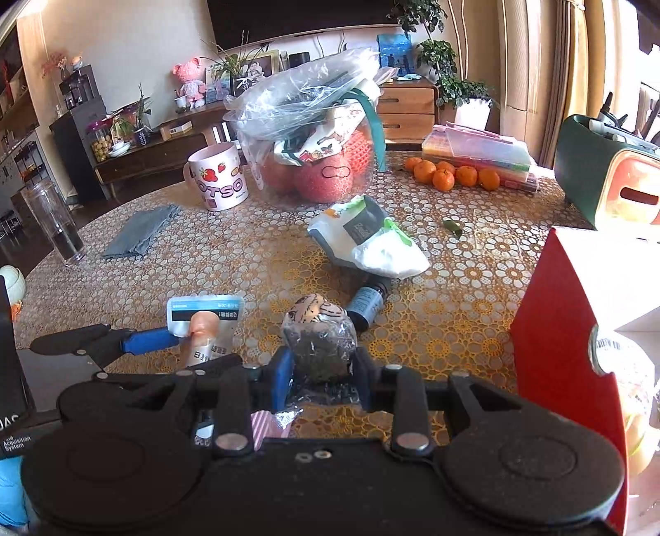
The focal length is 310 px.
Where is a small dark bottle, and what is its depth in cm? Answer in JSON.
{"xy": [370, 298], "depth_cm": 25.9}
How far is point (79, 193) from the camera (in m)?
2.097
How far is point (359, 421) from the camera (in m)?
0.204
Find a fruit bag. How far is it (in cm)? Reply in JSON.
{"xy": [308, 127], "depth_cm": 37.5}
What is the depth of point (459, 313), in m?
0.261
